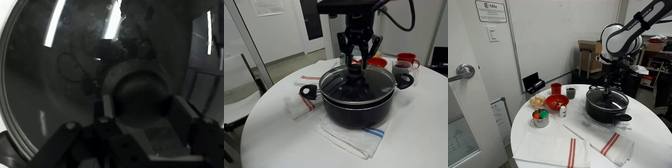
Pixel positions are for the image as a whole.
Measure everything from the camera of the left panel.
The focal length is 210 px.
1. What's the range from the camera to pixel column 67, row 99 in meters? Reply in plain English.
Along the camera's viewing axis, pixel column 67, row 99 is 0.218m out.
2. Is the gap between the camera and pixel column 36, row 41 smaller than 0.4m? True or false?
true
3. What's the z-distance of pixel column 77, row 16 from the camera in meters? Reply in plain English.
Pixel column 77, row 16 lies at roughly 0.199m from the camera.
